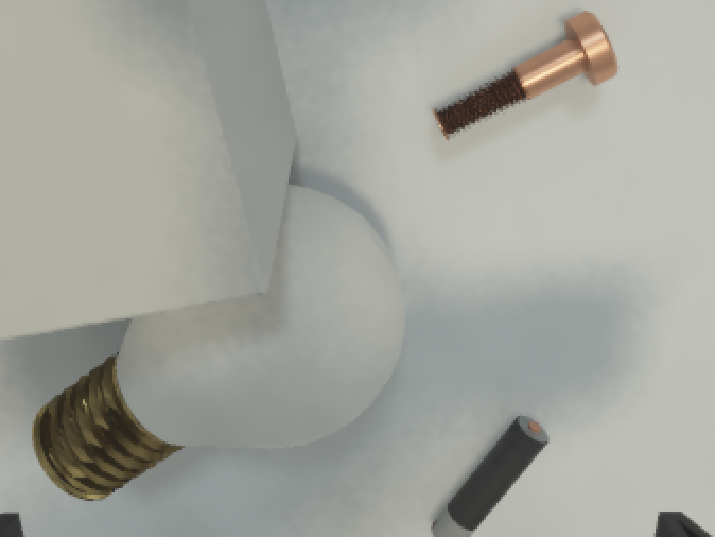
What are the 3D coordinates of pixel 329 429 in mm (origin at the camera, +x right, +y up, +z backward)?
(-5, -32, -154)

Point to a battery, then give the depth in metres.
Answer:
[489, 482], 0.210 metres

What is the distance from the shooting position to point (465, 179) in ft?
0.590

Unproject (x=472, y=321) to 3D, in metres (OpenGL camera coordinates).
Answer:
(0.030, -0.013, -0.198)

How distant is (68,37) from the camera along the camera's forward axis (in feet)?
0.301

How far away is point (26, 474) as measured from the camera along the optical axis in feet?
0.716

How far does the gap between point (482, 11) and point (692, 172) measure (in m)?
0.065

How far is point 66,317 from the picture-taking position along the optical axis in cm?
10.9

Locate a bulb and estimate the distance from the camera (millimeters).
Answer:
(238,359), 138 millimeters

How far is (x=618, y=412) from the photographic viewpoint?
21.2cm

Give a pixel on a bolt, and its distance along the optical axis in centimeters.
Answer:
(537,75), 15.7 centimeters

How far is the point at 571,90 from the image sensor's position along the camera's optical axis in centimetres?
17.0

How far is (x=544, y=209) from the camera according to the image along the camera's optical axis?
7.23 inches

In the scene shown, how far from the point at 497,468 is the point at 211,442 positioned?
86 mm

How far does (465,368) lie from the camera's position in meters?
0.205
